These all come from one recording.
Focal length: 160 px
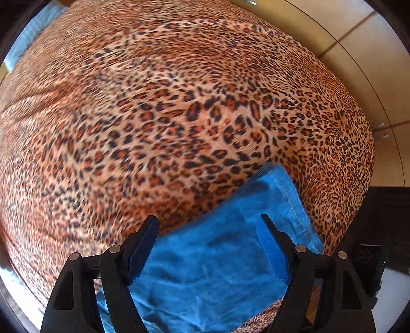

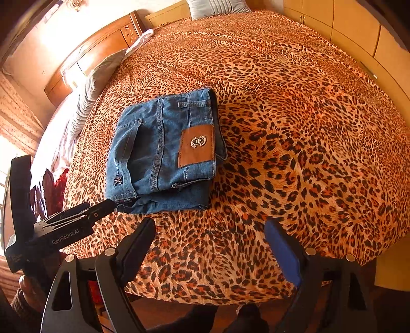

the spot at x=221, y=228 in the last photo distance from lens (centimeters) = 21.9
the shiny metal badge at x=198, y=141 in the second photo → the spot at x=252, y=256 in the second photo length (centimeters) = 18.5
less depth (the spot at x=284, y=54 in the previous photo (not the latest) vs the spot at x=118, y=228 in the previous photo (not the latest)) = spot at x=118, y=228 in the previous photo (not the latest)
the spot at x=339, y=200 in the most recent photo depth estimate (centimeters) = 18.4
